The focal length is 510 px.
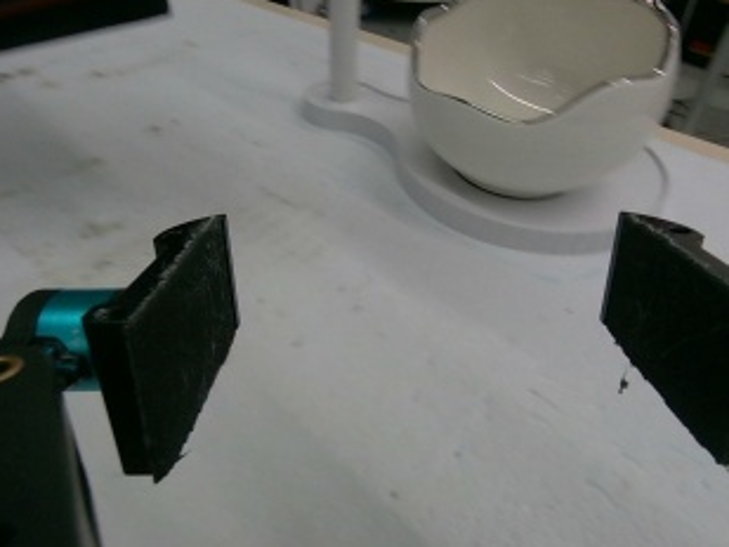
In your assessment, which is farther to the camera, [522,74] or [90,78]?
[90,78]

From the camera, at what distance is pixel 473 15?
294 mm

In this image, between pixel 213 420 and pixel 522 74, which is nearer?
pixel 213 420

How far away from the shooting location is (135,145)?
1.131 ft

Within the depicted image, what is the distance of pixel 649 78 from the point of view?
0.213 metres

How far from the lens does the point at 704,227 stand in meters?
0.289

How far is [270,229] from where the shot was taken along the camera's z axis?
27.7 cm

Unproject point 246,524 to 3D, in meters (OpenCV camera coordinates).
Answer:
(-0.037, 0.079, 0.162)

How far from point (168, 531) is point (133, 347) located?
116 mm

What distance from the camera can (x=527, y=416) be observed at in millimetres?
192

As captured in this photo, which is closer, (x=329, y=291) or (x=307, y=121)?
(x=329, y=291)

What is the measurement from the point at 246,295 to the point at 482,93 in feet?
0.601

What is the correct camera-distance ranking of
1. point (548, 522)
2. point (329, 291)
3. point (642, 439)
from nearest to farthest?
point (548, 522)
point (642, 439)
point (329, 291)

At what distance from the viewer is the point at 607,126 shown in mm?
223

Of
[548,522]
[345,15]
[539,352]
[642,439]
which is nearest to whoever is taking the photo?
[548,522]

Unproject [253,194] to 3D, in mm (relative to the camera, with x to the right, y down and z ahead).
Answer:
(-65, -46, 303)

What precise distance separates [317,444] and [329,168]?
0.192 metres

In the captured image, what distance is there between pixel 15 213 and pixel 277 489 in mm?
225

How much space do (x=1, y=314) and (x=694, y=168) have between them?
41.1 cm

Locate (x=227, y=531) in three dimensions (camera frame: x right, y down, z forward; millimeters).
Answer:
(-43, 81, 160)

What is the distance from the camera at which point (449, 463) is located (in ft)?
0.581

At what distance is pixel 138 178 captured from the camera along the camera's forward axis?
1.032ft

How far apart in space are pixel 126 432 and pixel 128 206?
0.245 metres
